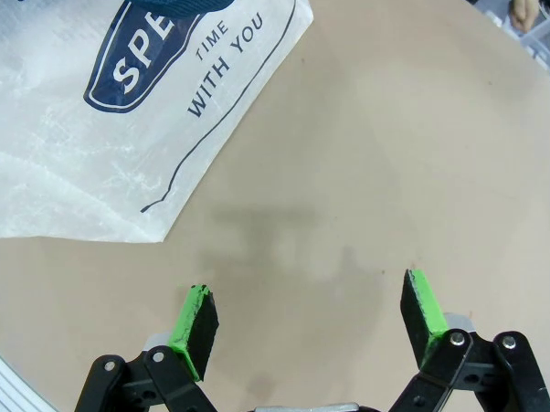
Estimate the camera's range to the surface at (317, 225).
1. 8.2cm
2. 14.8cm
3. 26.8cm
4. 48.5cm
3
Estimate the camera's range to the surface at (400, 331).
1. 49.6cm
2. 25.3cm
2
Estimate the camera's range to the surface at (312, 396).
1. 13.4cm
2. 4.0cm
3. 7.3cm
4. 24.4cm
4
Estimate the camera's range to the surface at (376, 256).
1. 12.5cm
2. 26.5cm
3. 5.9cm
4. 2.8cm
2
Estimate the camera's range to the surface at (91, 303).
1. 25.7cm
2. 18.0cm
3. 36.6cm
1
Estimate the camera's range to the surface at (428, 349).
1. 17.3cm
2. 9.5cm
2
